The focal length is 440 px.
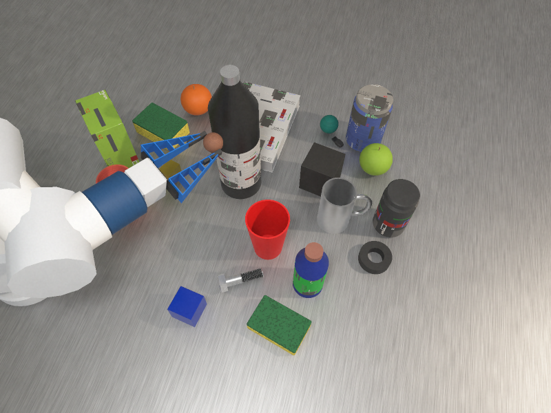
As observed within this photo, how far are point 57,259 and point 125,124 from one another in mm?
570

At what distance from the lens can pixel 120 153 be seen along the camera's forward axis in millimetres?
876

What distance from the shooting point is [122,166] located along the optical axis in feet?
2.881

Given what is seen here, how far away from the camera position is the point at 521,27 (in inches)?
48.80

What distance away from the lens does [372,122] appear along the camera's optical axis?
0.918m

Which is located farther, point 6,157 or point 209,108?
point 209,108

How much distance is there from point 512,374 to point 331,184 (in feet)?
1.499

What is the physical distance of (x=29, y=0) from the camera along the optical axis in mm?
1285

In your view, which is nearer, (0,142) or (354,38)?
(0,142)

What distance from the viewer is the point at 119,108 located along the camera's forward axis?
42.23 inches

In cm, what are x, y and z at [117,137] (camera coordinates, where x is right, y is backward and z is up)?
(-29.9, -83.9, 13.1)

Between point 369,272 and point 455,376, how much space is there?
22.8cm

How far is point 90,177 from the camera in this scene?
3.177 feet

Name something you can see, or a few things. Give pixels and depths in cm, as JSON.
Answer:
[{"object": "box", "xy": [320, 168], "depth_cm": 88.4}, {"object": "jar", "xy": [396, 208], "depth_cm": 80.5}, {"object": "ball", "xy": [213, 142], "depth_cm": 71.4}, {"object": "sponge", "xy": [279, 325], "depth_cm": 78.1}]

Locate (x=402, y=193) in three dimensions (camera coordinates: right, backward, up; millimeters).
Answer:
(231, -807, 23)

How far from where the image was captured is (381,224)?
86.9 cm

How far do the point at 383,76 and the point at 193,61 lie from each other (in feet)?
1.621

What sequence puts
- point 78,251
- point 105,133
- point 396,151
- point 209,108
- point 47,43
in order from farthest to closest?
point 47,43 → point 396,151 → point 105,133 → point 209,108 → point 78,251
